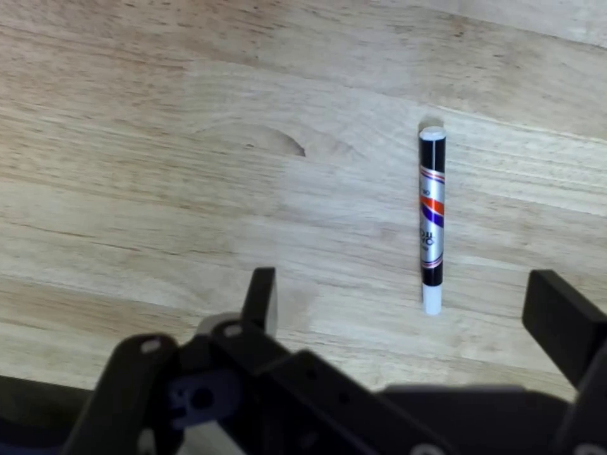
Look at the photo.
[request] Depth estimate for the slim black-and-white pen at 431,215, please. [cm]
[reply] Measured from the camera, the slim black-and-white pen at 431,215 is 31.2 cm away.
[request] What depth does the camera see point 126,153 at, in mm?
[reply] The camera is separated from point 126,153 by 322 mm.
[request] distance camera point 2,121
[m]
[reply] The depth of point 2,121 is 0.316 m.
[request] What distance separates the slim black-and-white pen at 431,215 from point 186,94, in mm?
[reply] The actual distance between the slim black-and-white pen at 431,215 and point 186,94 is close to 179 mm.
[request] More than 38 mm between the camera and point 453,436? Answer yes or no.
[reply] Yes.
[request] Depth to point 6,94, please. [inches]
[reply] The distance from the camera to point 6,94 is 12.1 in.
